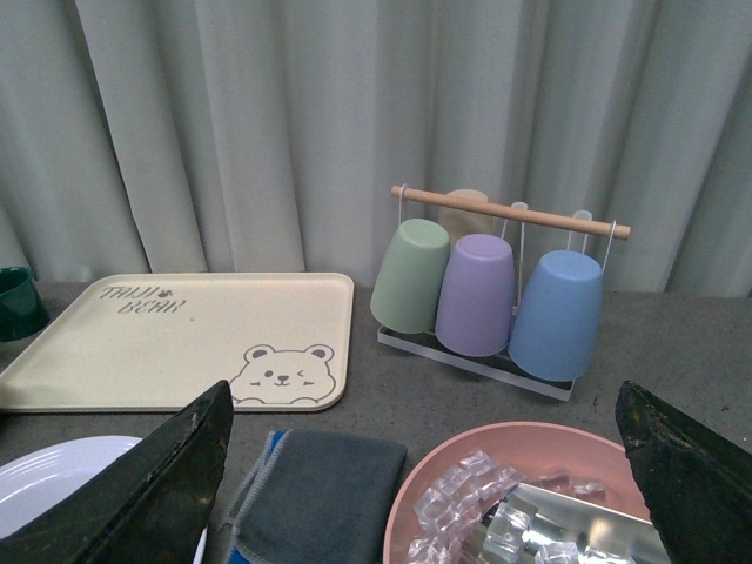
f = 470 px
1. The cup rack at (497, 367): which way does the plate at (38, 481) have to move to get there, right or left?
Right
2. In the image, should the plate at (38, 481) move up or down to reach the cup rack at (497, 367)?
Up
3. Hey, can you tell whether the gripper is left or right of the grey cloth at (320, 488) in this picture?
Right
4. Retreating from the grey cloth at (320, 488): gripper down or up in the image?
Up
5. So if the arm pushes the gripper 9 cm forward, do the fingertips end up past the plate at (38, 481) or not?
Nope
